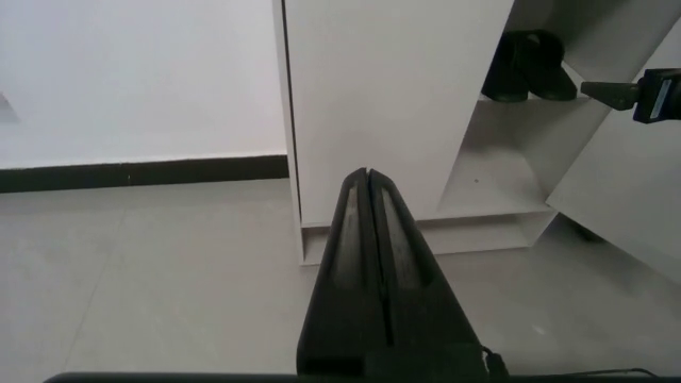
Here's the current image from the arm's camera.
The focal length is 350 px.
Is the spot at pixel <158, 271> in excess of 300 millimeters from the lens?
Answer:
yes
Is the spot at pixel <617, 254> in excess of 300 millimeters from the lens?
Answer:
yes
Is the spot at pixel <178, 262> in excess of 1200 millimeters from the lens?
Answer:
no
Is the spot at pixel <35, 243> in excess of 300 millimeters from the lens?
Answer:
yes
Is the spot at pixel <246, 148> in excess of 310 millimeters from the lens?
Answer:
yes
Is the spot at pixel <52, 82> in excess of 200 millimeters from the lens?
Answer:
yes
